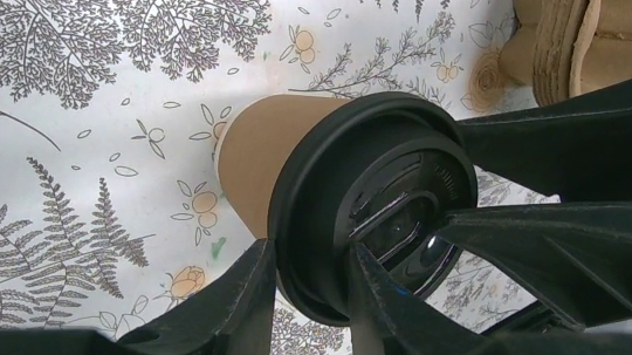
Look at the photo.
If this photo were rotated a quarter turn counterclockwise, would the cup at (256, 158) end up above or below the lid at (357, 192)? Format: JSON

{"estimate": "below"}

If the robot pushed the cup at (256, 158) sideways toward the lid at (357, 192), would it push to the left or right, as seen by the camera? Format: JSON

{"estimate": "right"}

